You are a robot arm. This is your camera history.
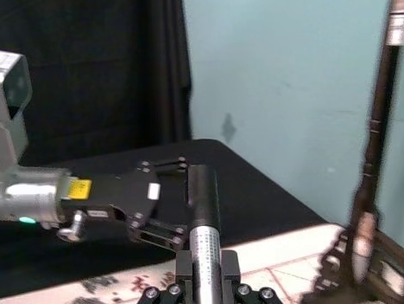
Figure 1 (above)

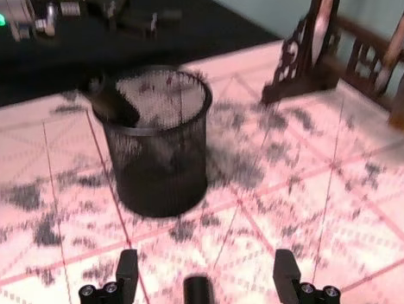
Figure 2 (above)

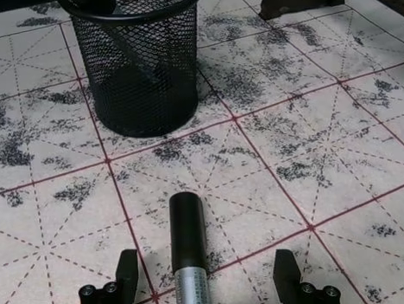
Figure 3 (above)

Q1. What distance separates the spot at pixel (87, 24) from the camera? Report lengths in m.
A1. 0.188m

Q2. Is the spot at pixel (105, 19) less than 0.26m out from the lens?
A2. yes

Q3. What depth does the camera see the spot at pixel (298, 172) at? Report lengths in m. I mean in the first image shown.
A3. 0.576m

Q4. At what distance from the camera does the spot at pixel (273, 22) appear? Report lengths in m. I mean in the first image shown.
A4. 0.574m

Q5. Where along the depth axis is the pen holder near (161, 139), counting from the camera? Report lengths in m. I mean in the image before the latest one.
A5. 0.255m

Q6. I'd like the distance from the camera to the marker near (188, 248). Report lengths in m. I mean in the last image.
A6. 0.180m

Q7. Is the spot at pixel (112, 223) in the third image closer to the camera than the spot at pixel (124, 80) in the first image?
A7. yes

